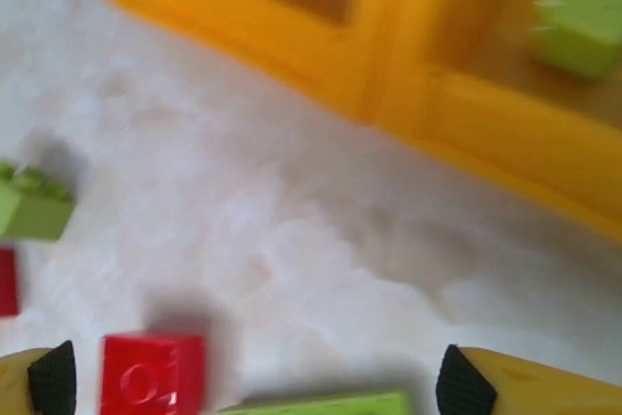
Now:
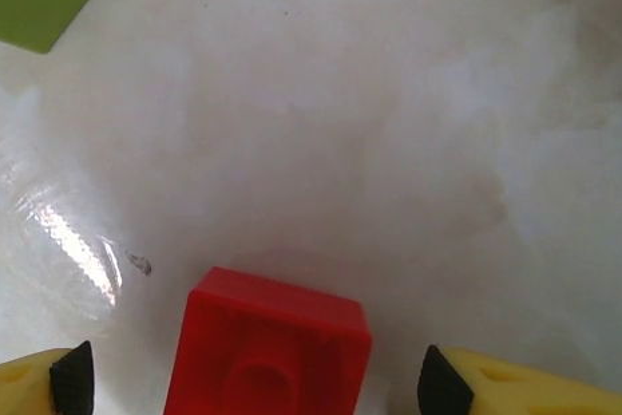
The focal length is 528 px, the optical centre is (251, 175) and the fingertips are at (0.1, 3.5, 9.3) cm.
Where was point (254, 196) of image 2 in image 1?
[152, 291]
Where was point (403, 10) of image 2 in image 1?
[202, 181]
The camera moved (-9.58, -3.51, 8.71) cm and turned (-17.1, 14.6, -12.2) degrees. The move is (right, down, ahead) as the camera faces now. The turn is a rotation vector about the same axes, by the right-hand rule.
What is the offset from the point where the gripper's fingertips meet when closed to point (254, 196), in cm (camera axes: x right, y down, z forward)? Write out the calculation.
In image 1: (152, 291)
Lens distortion: small
Corrected for the turn = (152, 291) rotated by (17.1, -14.6, 12.2) degrees = (-2, 95)
Parallax in x = -2 - 254 = -256 px
Pixels from centre = -2 - 251 = -253 px
Depth = (focal length · move right - pixels from centre · move ahead) / parallax = (528 · (-9.58) - (-253) · 8.71) / (-256) = (-5058.24 - (-2203.63)) / (-256) = -2854.61 / (-256) = 11.2 cm
Right of the camera = (x - centre x) · depth / focal length = (254 - 251) · 11.2 / 528 = 0.1 cm
Down from the camera = (y - centre y) · depth / focal length = (196 - 175) · 11.2 / 528 = 0.4 cm
From the fingertips = (right, down, depth) - fingertips = (0.1, 0.4, 11.2) - (0.1, 3.5, 9.3) = (0.0, -3.1, 1.9) cm
Between the fingers? no
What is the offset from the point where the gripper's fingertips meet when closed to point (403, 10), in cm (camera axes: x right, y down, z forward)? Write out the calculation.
In image 1: (202, 181)
Lens distortion: small
Corrected for the turn = (202, 181) rotated by (17.1, -14.6, 12.2) degrees = (72, -13)
Parallax in x = 72 - 403 = -331 px
Pixels from centre = 72 - 251 = -179 px
Depth = (focal length · move right - pixels from centre · move ahead) / parallax = (528 · (-9.58) - (-179) · 8.71) / (-331) = (-5058.24 - (-1559.09)) / (-331) = -3499.15 / (-331) = 10.6 cm
Right of the camera = (x - centre x) · depth / focal length = (403 - 251) · 10.6 / 528 = 3.1 cm
Down from the camera = (y - centre y) · depth / focal length = (10 - 175) · 10.6 / 528 = -3.3 cm
From the fingertips = (right, down, depth) - fingertips = (3.1, -3.3, 10.6) - (0.1, 3.5, 9.3) = (3.0, -6.8, 1.3) cm
Between the fingers? no
